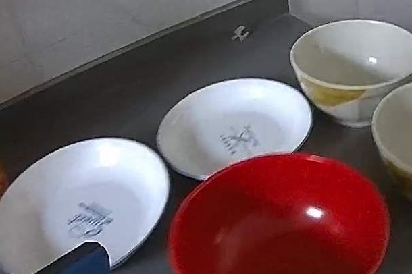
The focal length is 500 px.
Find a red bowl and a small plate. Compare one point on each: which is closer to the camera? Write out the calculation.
Red bowl: pixel (279, 231), depth ≈ 43.0 cm
Small plate: pixel (235, 126), depth ≈ 58.9 cm
Depths: 43.0 < 58.9
Closer to the camera: red bowl
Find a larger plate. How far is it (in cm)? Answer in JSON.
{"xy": [79, 197], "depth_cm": 52.6}
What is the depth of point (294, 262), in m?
0.408
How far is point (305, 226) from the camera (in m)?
0.431
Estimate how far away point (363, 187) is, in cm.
38.9
